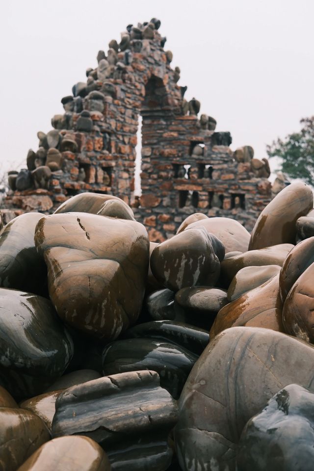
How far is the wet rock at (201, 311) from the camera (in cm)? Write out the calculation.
Endpoints: (175, 302), (227, 302)
Actual size ≈ 19.7 cm
Apparent size = 227 - 175 = 52 px
Focal length ≈ 560 px
Distance from the camera = focal length · actual size / apparent size = 560 · 19.7 / 52 = 212.2 cm
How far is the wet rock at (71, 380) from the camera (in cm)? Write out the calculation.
Endpoints: (47, 391), (99, 373)
Actual size ≈ 18.6 cm
Apparent size = √((99 - 47)² + (391 - 373)²) = 55 px
Distance from the camera = focal length · actual size / apparent size = 560 · 18.6 / 55 = 189.4 cm
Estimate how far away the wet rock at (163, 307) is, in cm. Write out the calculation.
Endpoints: (146, 309), (183, 309)
Actual size ≈ 14.7 cm
Apparent size = 183 - 146 = 37 px
Distance from the camera = focal length · actual size / apparent size = 560 · 14.7 / 37 = 222.5 cm
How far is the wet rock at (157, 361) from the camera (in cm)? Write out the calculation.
Endpoints: (104, 349), (187, 377)
Actual size ≈ 29.3 cm
Apparent size = √((187 - 104)² + (377 - 349)²) = 88 px
Distance from the camera = focal length · actual size / apparent size = 560 · 29.3 / 88 = 186.5 cm
